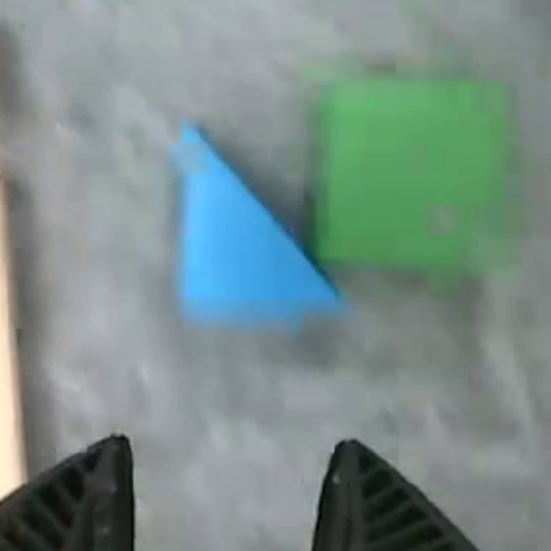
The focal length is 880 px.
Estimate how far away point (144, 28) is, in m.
0.174
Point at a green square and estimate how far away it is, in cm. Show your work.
Location: (414, 153)
Endpoints: (411, 268), (417, 79)
Size in the image = √((417 − 411)² + (268 − 79)²) = 189 px
Physical size ≈ 3.6 cm
Distance from the camera = focal length × physical size ÷ size in the image = 880 × 3.6 ÷ 189 = 16.8 cm
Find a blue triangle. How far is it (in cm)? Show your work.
Location: (246, 271)
Endpoints: (179, 294), (269, 215)
Size in the image = √((269 − 179)² + (294 − 215)²) = 120 px
Physical size ≈ 2.4 cm
Distance from the camera = focal length × physical size ÷ size in the image = 880 × 2.4 ÷ 120 = 17.6 cm
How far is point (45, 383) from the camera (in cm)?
18.6
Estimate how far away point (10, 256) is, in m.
0.181
